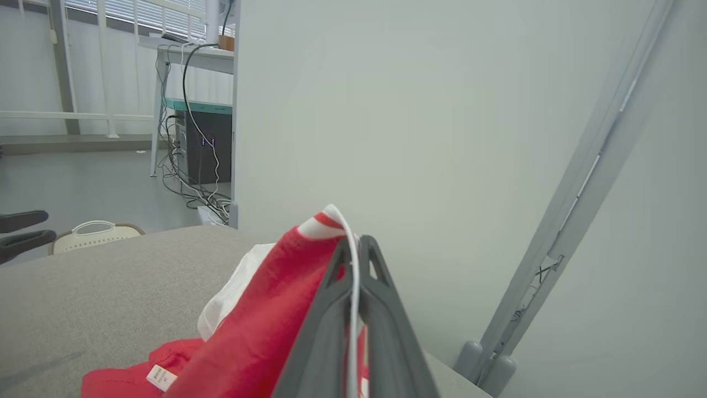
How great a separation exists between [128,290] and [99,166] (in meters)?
2.177

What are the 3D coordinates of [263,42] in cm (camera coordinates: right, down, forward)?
(-27.4, -54.8, 82.8)

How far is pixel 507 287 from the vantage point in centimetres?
56.1

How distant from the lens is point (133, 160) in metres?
2.142

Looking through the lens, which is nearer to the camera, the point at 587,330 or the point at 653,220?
the point at 653,220

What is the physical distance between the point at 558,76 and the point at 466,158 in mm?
196

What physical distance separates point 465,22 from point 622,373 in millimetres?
709

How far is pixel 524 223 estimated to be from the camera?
20.45 inches

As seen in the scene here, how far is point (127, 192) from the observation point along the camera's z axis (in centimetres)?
161.5

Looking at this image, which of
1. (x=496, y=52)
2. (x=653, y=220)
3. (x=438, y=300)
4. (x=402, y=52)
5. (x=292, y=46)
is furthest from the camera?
(x=292, y=46)

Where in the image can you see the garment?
(259, 326)

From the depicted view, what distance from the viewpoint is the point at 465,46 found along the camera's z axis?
20.20 inches

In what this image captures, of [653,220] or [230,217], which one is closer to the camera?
[653,220]

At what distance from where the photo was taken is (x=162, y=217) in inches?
55.89

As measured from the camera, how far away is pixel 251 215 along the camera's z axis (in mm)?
1064

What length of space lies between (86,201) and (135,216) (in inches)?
12.50

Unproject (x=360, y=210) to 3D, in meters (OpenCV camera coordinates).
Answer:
(0.020, -0.028, 0.746)

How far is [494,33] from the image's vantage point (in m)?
0.480
